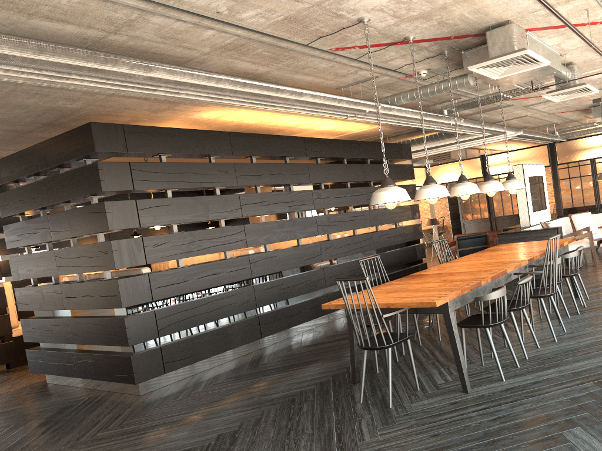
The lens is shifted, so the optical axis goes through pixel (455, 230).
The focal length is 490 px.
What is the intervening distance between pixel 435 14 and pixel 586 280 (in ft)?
16.2

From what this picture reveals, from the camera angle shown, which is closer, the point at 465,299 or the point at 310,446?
the point at 310,446

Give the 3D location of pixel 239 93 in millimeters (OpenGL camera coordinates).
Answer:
(-1935, 1221, -4362)

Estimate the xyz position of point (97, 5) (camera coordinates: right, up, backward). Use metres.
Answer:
(-2.37, 1.49, -3.23)

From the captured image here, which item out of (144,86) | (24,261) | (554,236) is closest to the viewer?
(144,86)

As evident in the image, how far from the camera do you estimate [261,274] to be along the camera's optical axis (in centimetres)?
623

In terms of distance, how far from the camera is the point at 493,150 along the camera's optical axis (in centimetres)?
1645

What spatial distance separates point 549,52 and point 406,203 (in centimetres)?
905

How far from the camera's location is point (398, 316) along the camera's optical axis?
12.5 ft

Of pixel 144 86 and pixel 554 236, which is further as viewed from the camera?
pixel 554 236

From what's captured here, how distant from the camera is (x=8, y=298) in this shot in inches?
279

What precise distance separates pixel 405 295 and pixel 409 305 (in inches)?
13.7

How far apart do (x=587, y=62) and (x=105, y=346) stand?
6562 millimetres

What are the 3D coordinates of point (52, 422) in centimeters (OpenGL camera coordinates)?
(-369, -176, -448)

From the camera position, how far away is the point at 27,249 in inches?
235

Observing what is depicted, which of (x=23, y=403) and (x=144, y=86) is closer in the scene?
(x=144, y=86)

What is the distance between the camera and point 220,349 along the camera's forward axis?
223 inches

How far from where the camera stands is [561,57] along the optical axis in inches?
238

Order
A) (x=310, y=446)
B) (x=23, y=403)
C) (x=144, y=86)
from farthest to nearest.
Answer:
(x=23, y=403)
(x=144, y=86)
(x=310, y=446)

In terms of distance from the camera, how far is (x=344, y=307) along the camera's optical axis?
4.00m

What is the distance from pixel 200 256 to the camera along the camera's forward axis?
6.97 m

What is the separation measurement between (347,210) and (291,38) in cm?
611

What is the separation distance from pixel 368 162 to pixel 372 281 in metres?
3.65
